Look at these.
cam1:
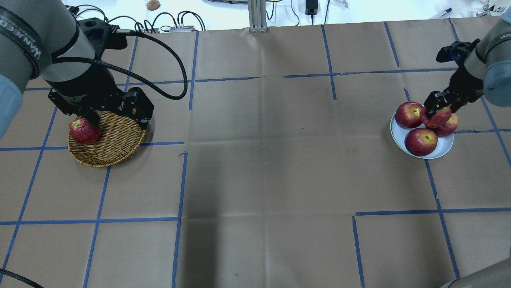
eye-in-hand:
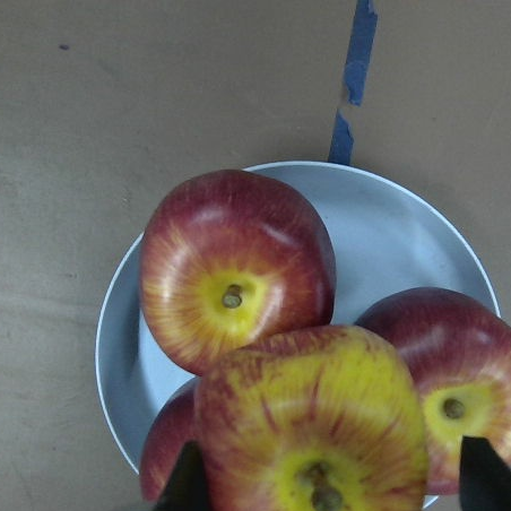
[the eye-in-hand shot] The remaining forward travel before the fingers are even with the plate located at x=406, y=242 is 8.5 centimeters.
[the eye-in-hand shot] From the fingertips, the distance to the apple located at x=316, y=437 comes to 3.6 centimeters.
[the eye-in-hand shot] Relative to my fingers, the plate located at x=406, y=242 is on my right.
